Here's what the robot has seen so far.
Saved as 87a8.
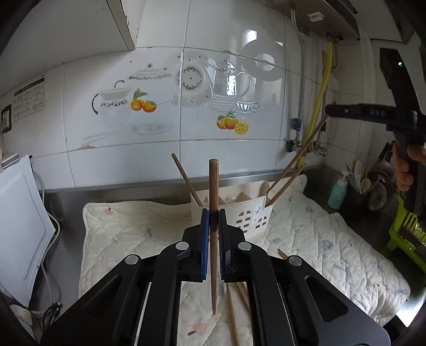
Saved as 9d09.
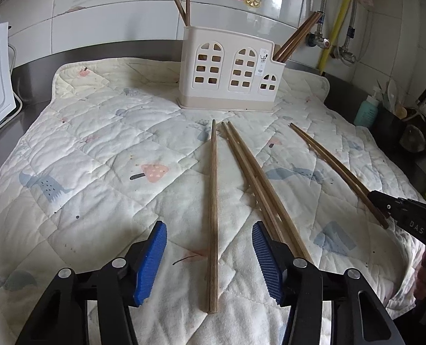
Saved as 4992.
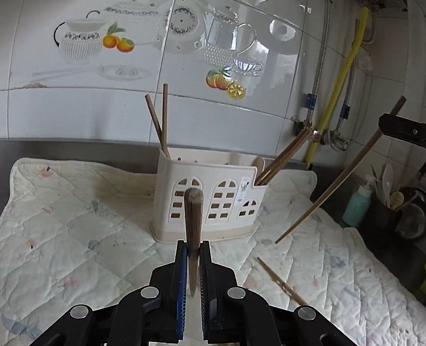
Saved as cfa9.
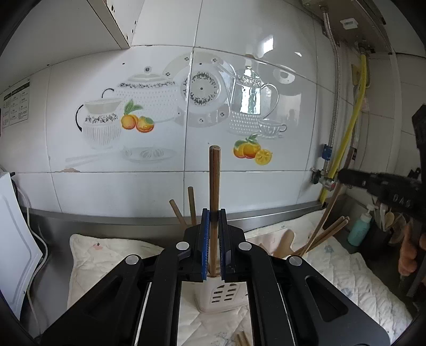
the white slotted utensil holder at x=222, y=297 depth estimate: 215 millimeters.
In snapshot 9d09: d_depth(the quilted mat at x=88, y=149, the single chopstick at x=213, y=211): 40 millimeters.
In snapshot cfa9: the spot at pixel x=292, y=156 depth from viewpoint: 391 millimeters.
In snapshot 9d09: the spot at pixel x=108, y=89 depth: 359 millimeters.
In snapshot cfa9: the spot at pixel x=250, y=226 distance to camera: 397 millimeters.
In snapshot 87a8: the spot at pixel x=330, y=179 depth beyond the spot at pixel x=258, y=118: 152 millimeters.
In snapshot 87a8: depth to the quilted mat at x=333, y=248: 337 millimeters.
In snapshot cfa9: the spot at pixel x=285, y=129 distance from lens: 358 millimeters.
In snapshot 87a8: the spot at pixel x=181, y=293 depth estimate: 247 millimeters.
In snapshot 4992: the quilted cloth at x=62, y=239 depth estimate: 290 millimeters.
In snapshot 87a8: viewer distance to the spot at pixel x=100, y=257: 281 millimeters.
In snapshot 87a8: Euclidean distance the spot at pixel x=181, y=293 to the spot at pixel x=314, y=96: 750 millimeters.
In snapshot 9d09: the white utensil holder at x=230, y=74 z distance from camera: 295 millimeters.
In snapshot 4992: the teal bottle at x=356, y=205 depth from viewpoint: 578 millimeters.
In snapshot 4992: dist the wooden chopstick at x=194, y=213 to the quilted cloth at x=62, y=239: 297 millimeters.
